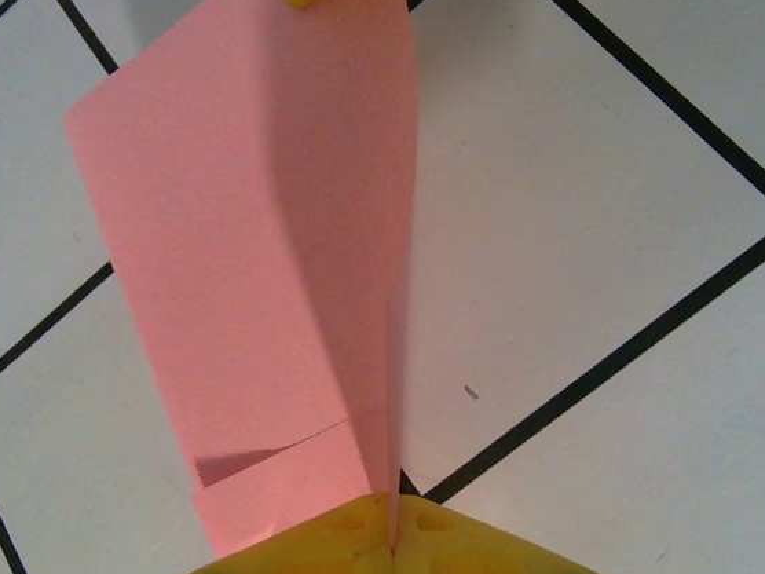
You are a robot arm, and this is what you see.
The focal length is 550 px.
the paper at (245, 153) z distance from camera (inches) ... 4.7
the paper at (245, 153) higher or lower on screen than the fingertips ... higher
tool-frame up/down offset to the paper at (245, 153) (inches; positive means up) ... 2.1
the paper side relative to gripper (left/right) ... left
